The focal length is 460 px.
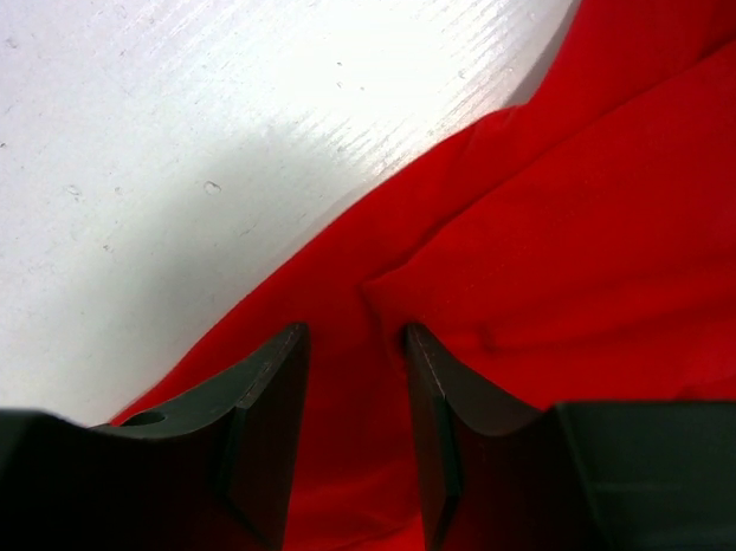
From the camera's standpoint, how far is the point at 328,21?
138 mm

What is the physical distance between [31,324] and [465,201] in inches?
5.61

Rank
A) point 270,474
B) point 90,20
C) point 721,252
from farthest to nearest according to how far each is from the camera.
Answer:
point 721,252 → point 90,20 → point 270,474

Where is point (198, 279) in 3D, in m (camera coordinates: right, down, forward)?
(-0.054, 0.001, 0.149)

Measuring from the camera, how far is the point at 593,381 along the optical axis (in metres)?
0.164

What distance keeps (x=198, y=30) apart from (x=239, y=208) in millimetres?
53

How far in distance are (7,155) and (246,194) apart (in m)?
0.069

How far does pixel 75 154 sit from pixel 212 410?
103 millimetres

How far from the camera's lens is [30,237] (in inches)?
5.54

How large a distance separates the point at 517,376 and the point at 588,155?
7.7cm

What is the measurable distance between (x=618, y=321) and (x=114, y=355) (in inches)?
6.75

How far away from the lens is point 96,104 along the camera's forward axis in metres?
0.136

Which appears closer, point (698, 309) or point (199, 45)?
point (199, 45)

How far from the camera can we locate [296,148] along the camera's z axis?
0.144 metres

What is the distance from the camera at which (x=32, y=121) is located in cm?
13.5

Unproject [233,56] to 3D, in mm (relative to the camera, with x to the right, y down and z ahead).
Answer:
(-40, -65, 137)

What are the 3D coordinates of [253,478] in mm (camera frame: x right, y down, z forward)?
(-21, 37, 84)

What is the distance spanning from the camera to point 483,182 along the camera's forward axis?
0.145 meters

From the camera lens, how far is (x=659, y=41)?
143 millimetres

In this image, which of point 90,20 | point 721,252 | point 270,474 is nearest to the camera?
point 270,474

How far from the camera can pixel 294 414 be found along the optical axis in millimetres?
124

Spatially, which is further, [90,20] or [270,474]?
[90,20]
